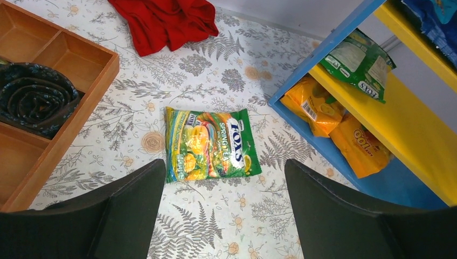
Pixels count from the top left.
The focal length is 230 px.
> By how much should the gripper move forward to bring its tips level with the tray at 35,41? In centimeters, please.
about 27.9 centimeters
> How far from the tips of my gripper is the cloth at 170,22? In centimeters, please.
about 42.0 centimeters
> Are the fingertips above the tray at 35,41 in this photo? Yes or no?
no
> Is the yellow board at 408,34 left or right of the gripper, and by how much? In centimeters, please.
right 24.1 centimeters
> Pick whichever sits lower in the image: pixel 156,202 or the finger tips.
pixel 156,202
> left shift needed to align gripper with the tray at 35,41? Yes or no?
yes
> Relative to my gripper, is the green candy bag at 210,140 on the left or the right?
left
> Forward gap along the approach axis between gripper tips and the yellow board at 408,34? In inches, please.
about 8.4 inches
